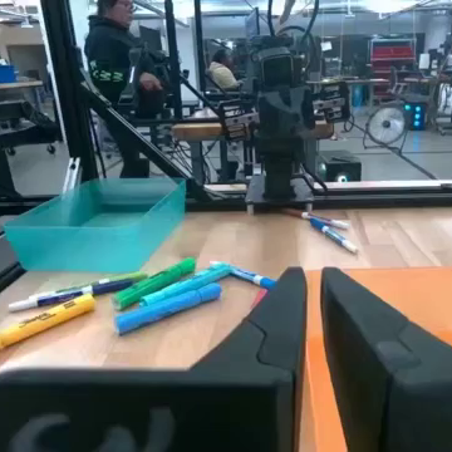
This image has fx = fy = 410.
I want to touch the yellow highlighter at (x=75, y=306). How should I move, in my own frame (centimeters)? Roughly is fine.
Left 22 centimetres, down 18 centimetres, forward 28 centimetres.
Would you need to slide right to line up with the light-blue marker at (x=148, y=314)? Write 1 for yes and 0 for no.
0
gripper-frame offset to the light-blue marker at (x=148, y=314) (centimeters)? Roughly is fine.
Left 14 centimetres, down 17 centimetres, forward 26 centimetres.
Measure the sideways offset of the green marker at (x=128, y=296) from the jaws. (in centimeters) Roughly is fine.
Left 17 centimetres.
